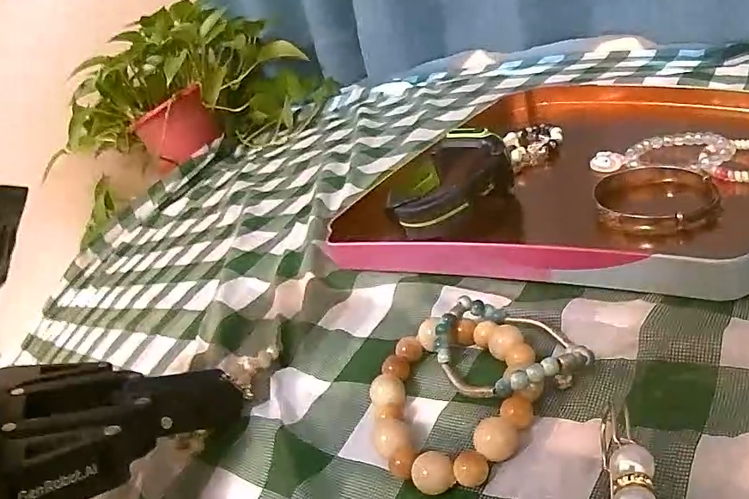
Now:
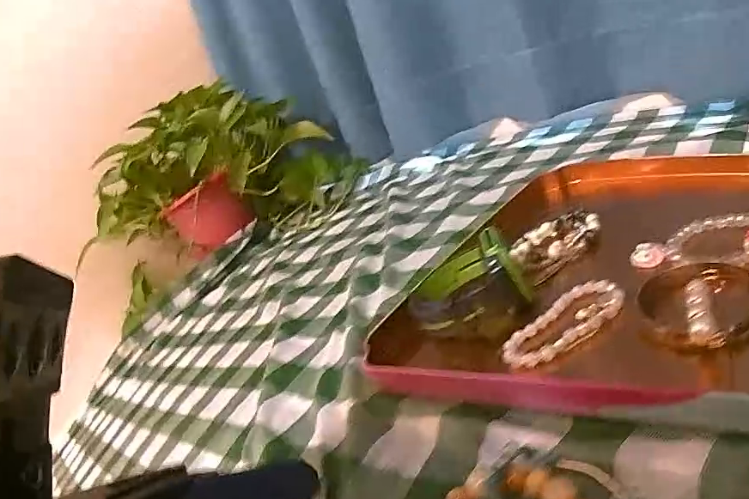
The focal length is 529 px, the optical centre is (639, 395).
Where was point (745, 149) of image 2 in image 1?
[710, 85]
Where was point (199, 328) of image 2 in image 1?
[160, 235]
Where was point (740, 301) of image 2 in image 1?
[691, 201]
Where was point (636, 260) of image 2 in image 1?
[595, 165]
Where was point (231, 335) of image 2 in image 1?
[192, 237]
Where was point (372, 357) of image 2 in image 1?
[334, 237]
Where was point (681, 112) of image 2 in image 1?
[652, 54]
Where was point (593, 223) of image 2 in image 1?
[556, 135]
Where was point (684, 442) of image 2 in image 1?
[628, 302]
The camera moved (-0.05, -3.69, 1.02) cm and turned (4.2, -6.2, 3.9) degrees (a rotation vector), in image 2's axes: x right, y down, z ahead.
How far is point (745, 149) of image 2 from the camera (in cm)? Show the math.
Match in image 1: (710, 85)
Lens distortion: too large to triangulate
Depth by eye: about 41.2 cm
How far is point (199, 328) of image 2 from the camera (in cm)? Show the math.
Match in image 1: (160, 235)
Lens distortion: too large to triangulate
Depth by eye: about 45.3 cm
